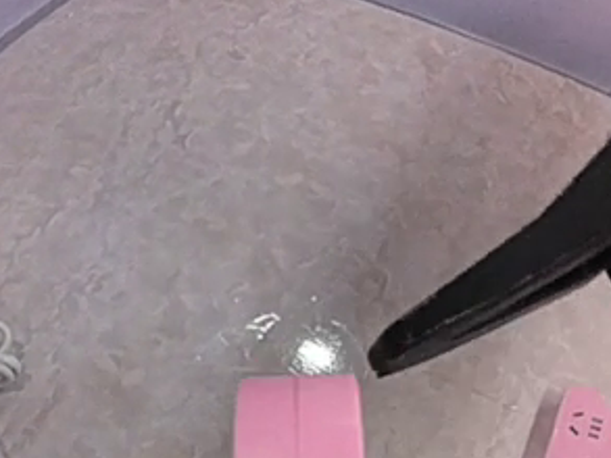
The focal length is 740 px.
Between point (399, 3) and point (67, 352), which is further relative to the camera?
point (399, 3)

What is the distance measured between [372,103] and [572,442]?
39.1 cm

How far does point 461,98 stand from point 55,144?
401mm

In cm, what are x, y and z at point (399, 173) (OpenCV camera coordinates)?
(8.4, -5.0, 65.8)

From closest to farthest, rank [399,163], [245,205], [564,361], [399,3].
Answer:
[564,361], [245,205], [399,163], [399,3]

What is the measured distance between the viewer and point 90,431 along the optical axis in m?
0.48

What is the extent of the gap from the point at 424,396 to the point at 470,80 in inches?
15.09

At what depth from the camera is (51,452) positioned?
46.5 centimetres

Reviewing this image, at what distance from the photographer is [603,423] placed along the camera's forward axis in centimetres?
46.7

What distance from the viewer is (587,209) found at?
115mm

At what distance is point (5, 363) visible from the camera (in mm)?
477

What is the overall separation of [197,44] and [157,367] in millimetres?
391

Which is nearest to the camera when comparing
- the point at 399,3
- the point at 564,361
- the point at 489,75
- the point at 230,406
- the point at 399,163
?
the point at 230,406

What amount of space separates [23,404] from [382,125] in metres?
0.41

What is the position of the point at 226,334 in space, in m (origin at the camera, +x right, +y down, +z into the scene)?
(-0.058, 0.077, 0.536)

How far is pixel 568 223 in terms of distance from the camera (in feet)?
0.38

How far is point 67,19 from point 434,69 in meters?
0.41

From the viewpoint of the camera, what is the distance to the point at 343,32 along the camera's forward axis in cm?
79.9

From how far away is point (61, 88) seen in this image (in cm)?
71.1

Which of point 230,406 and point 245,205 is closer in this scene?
point 230,406

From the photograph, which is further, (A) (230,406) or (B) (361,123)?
(B) (361,123)

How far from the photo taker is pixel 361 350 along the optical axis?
53.5 centimetres

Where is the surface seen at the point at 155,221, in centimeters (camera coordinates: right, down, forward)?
(-12.4, -0.7, 60.4)
